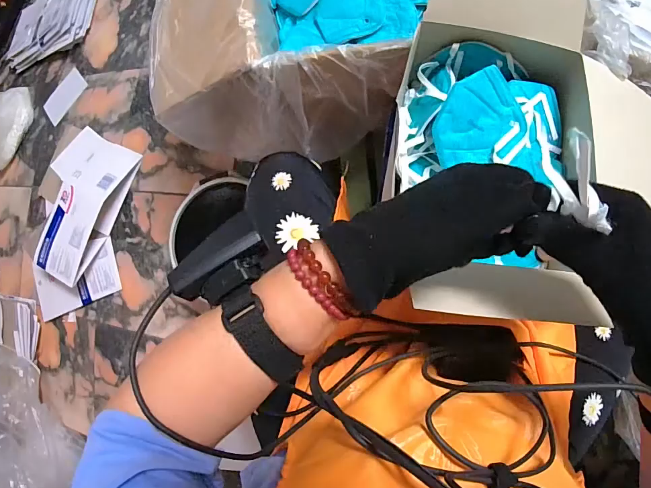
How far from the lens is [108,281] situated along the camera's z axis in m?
1.081

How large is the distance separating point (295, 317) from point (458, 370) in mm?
256

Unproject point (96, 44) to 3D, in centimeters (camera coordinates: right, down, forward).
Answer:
(-78.0, -70.7, 113.6)

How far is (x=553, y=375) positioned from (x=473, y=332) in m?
0.111

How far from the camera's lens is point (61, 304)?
3.511ft

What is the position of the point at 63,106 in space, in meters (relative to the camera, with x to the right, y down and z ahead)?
(-0.870, -0.484, 1.125)

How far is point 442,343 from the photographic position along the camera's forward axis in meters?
0.424

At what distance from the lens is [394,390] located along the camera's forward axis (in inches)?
13.76

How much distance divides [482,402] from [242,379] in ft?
0.703

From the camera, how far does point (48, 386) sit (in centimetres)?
107.2

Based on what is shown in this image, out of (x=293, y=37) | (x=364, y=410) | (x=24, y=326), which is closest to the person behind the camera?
(x=364, y=410)

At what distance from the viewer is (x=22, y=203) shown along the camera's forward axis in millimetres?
1136

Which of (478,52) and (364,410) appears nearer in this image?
(364,410)

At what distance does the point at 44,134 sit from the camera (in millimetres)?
1144

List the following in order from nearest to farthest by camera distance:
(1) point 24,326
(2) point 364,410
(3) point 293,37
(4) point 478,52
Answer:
(2) point 364,410 → (4) point 478,52 → (3) point 293,37 → (1) point 24,326

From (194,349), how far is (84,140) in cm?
110.1

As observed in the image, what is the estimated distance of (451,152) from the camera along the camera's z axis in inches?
16.70

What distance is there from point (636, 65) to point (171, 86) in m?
0.660

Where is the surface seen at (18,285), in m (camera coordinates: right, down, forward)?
(-1.062, 0.103, 1.129)

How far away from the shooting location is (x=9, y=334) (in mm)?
998

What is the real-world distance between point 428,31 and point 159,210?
0.891 meters

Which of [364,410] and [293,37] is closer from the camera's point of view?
[364,410]

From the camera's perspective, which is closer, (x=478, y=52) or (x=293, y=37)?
(x=478, y=52)
